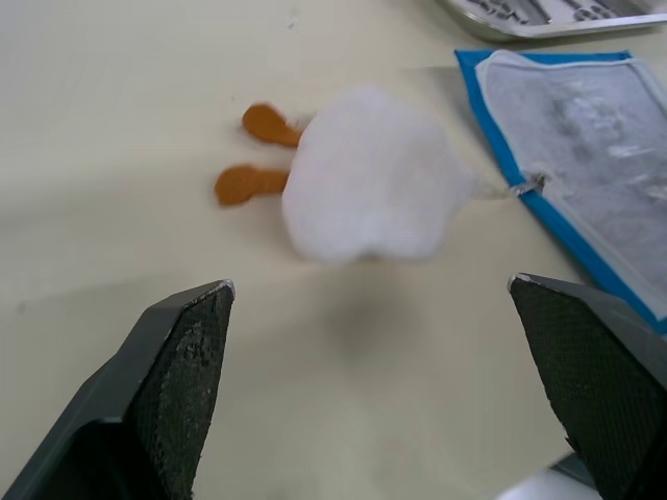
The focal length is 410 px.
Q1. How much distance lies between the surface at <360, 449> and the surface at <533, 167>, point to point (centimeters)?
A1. Approximately 16.2 centimeters.

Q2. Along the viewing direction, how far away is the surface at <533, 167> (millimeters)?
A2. About 208 millimeters from the camera.

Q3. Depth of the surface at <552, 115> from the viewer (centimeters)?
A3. Roughly 23.5 centimeters from the viewpoint.

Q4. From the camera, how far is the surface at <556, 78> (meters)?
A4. Its depth is about 0.253 meters.

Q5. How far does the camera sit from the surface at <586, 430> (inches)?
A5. 2.9 inches or so.

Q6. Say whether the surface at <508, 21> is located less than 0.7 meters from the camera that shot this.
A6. yes

